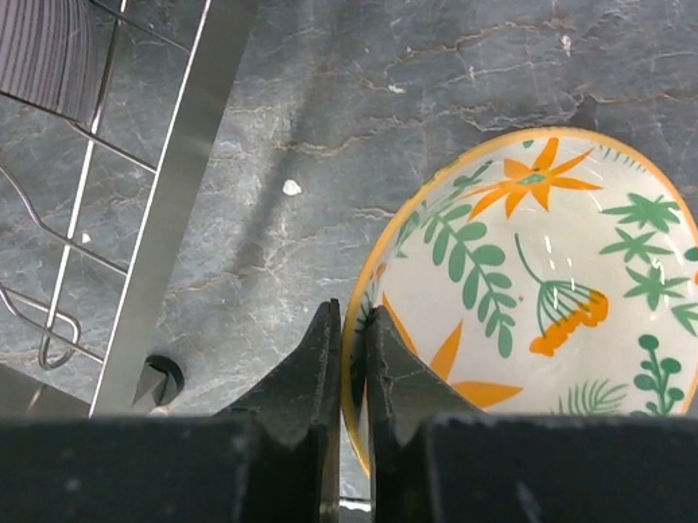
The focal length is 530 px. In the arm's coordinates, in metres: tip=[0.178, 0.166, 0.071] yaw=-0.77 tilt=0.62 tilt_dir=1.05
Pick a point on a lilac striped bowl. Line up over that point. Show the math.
Lilac striped bowl: pixel (10, 6)
Spot straight below the gripper: (385, 259)
Error right in the picture ≈ -0.065 m
Error up in the picture ≈ 0.078 m
Picture right, in the arm's axes = (cos(yaw), sin(yaw)) = (cos(-0.77), sin(-0.77)) = (0.718, -0.696)
Picture up, in the arm's axes = (-sin(yaw), cos(yaw)) = (0.696, 0.718)
Move = error right · picture right + error up · picture up = -0.065 · (0.718, -0.696) + 0.078 · (0.696, 0.718) = (0.008, 0.101) m
Goal = tip + move = (0.178, 0.166) + (0.008, 0.101) = (0.186, 0.267) m
Distance to move = √(0.008² + 0.101²) = 0.101 m
Lined up already (within 0.02 m)? 0.101 ≥ 0.02, so no
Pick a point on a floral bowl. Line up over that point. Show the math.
Floral bowl: pixel (541, 274)
Spot straight below the gripper: (385, 259)
Error right in the picture ≈ 0.055 m
Error up in the picture ≈ 0.008 m (measured in the arm's xy plane; from this camera angle, the point appears below the landing spot)
Picture right, in the arm's axes = (cos(yaw), sin(yaw)) = (cos(-0.77), sin(-0.77)) = (0.718, -0.696)
Picture up, in the arm's axes = (-sin(yaw), cos(yaw)) = (0.696, 0.718)
Move = error right · picture right + error up · picture up = 0.055 · (0.718, -0.696) + 0.008 · (0.696, 0.718) = (0.045, -0.033) m
Goal = tip + move = (0.178, 0.166) + (0.045, -0.033) = (0.223, 0.133) m
Distance to move = √(0.045² + (-0.033)²) = 0.056 m
Lined up already (within 0.02 m)? 0.056 ≥ 0.02, so no
